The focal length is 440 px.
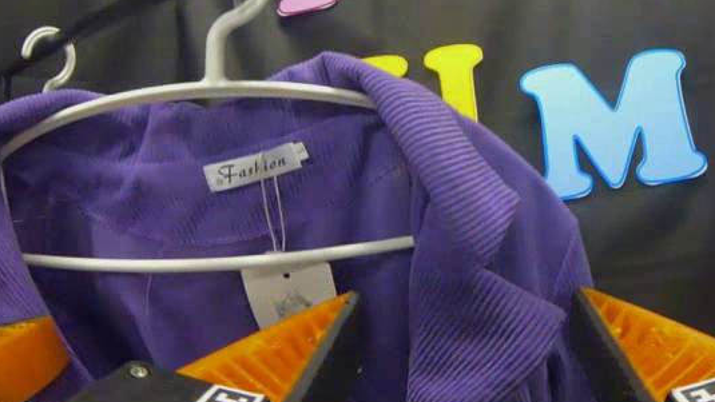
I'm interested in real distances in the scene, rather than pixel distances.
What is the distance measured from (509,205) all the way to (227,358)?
0.14m

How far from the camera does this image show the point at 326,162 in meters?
0.23

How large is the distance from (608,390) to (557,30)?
887mm

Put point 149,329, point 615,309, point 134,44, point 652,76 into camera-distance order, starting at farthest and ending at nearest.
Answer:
point 134,44 > point 652,76 > point 149,329 > point 615,309

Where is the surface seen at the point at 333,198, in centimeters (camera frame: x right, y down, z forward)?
(-1.3, -0.1, 23.5)

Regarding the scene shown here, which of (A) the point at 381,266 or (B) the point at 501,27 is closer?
(A) the point at 381,266

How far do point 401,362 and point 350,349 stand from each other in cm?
11.2

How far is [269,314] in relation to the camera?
238 mm

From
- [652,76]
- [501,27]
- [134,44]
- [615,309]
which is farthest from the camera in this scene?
[134,44]

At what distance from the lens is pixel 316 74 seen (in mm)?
220

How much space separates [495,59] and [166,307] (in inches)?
33.28

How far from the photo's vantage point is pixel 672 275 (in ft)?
2.21

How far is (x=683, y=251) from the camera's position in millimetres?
662

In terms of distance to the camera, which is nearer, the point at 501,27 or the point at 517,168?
the point at 517,168

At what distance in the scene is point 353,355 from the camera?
5.83 inches

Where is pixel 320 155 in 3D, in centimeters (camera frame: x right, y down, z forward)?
(-2.0, -2.7, 22.9)

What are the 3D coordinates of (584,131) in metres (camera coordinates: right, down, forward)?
(0.444, -0.142, 0.745)

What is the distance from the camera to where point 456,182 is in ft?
0.60

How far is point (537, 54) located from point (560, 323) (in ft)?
2.62

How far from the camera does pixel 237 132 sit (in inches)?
8.76

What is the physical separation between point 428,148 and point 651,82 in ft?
2.51

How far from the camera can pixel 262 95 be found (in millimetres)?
211

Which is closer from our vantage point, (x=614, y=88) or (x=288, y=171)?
(x=288, y=171)
